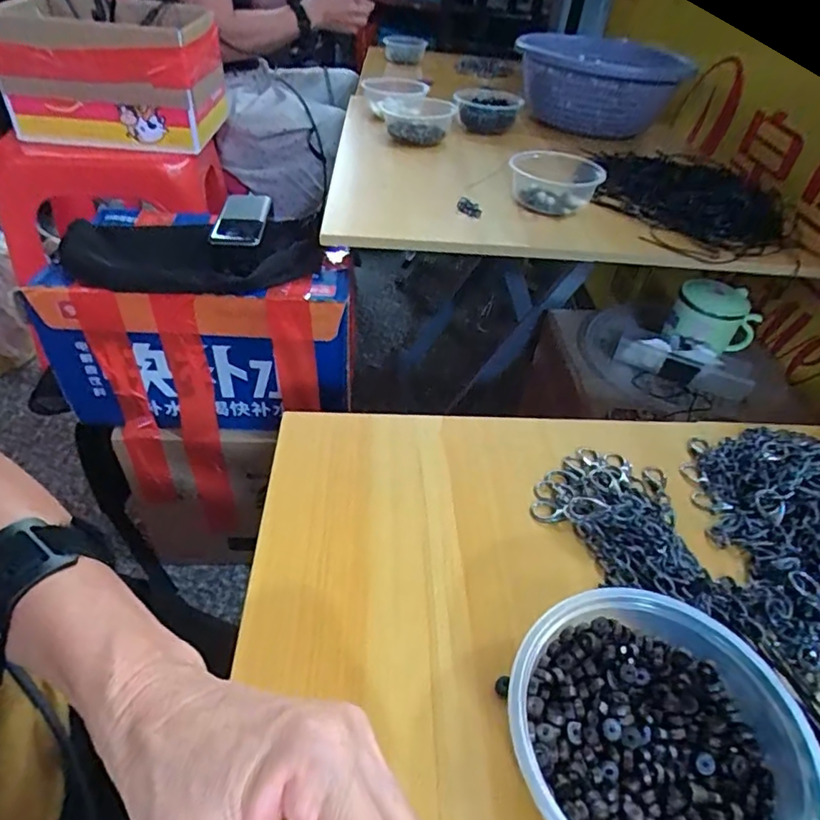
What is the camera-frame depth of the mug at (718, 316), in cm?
69.3
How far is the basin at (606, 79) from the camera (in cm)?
92.6
